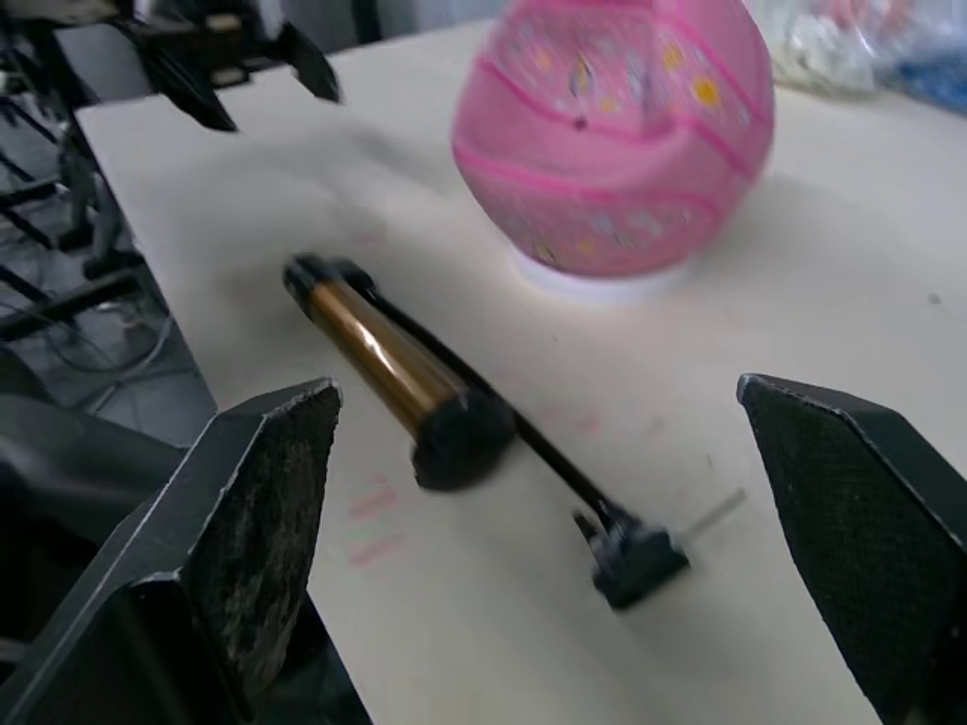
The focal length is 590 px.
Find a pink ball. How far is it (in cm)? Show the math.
Position in the image: (612, 129)
Edges: (452, 138), (771, 138)
Apparent size = 771 - 452 = 319 px
Actual size ≈ 16.1 cm
Distance = focal length * actual size / apparent size = 590 * 16.1 / 319 = 29.8 cm
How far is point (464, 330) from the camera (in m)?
0.322
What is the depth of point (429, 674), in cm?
18.7
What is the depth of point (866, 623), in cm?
7.0
